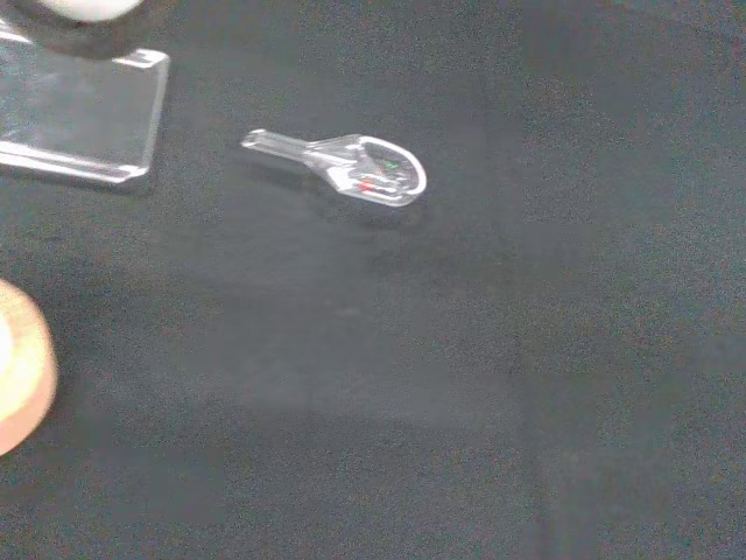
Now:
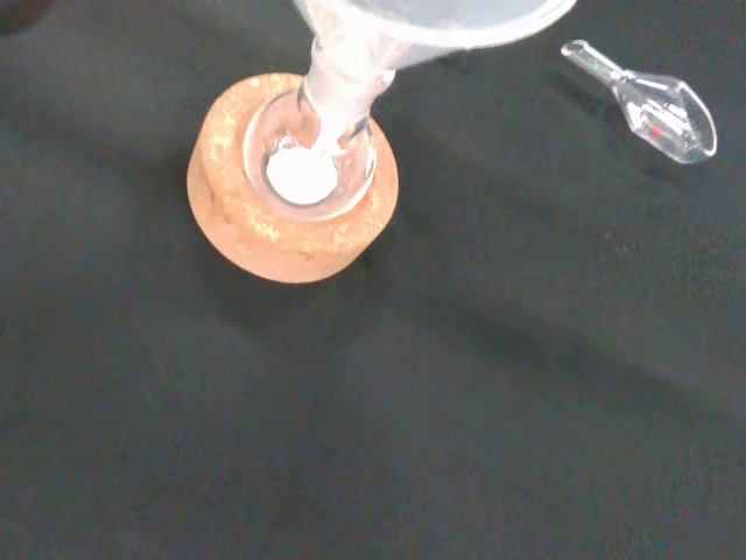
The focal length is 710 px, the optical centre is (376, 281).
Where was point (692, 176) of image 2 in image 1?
[415, 214]
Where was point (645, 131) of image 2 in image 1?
[355, 189]
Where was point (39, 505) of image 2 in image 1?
out of view
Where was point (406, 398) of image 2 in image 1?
[110, 547]
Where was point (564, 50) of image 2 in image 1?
[245, 143]
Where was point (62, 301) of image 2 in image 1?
out of view
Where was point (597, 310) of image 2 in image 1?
[325, 381]
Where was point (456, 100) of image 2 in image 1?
[139, 225]
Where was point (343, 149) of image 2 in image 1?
out of view
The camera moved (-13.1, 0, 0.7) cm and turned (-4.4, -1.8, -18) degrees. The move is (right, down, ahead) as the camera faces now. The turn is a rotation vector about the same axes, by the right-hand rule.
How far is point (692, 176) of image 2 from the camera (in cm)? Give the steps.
Match in image 1: (415, 214)
Lens distortion: small
Corrected for the turn = (415, 214) rotated by (4.4, 1.8, 18) degrees = (465, 178)
Disparity in x = 465 - 692 = -227 px
Pixels from centre = 465 - 376 = 89 px
Depth = (focal length * move right - pixels from centre * move ahead) / disparity = (710 * (-13.1) - 89 * 0.7) / (-227) = (-9301 - 62.3) / (-227) = -9363.3 / (-227) = 41.2 cm
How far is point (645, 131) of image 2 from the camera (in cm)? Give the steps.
Match in image 1: (355, 189)
Lens distortion: small
Corrected for the turn = (355, 189) rotated by (4.4, 1.8, 18) degrees = (415, 135)
Disparity in x = 415 - 645 = -230 px
Pixels from centre = 415 - 376 = 39 px
Depth = (focal length * move right - pixels from centre * move ahead) / disparity = (710 * (-13.1) - 39 * 0.7) / (-230) = (-9301 - 27.3) / (-230) = -9328.3 / (-230) = 40.6 cm
